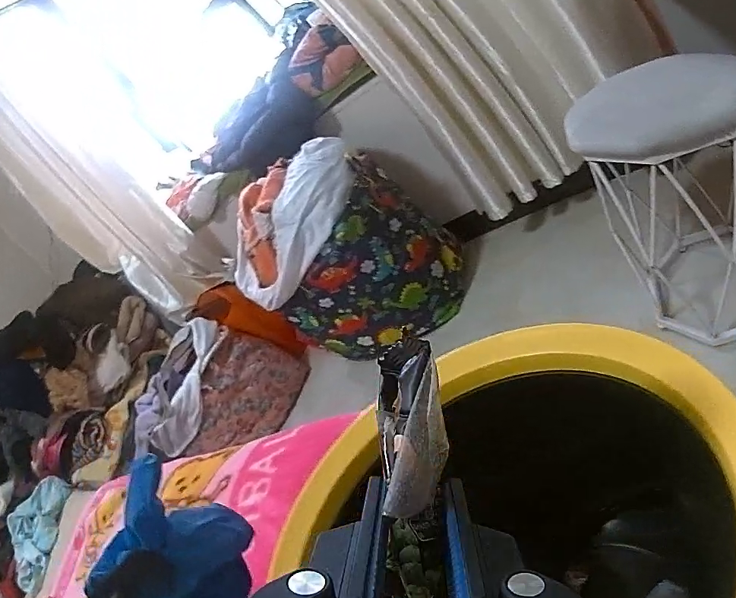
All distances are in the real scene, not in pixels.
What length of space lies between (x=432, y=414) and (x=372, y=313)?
1.17 meters

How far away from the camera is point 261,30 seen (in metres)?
1.92

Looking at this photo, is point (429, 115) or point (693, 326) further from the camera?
point (429, 115)

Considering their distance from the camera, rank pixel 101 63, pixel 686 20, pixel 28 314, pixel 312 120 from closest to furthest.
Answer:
pixel 686 20, pixel 312 120, pixel 28 314, pixel 101 63

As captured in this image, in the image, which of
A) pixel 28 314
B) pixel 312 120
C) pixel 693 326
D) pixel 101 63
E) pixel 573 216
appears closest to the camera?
pixel 693 326

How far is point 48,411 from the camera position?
4.873 feet

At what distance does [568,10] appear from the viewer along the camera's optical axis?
86.5 centimetres

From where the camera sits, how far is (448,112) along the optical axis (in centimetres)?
114.3

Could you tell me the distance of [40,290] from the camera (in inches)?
90.61

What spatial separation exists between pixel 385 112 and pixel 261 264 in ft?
1.89

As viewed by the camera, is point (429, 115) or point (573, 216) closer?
point (429, 115)

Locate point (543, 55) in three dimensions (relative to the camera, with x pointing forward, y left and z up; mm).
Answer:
(1019, -421, 645)

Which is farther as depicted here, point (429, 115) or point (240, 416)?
point (240, 416)

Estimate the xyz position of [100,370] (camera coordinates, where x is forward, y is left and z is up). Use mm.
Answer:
(1650, 1087, -241)

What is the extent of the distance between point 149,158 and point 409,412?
8.775 feet

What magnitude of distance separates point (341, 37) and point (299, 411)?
1216mm

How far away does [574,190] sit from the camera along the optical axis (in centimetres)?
130.1

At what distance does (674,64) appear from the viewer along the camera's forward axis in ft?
1.93

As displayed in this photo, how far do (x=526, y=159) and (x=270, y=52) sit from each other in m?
1.44

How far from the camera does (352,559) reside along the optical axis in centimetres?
8.3

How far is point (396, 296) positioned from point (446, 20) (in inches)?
29.34

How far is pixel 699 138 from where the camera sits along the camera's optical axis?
0.46m

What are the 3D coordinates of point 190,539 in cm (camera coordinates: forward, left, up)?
(13.5, 6.3, -7.9)
